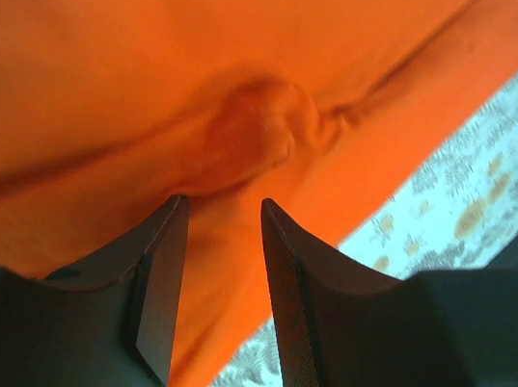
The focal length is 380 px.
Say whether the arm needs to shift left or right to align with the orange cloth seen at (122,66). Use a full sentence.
To center on the orange cloth, the arm must translate left.
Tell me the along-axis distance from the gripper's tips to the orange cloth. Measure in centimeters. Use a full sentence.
Along where the gripper points, the separation between its tips and the orange cloth is 2.4 cm.
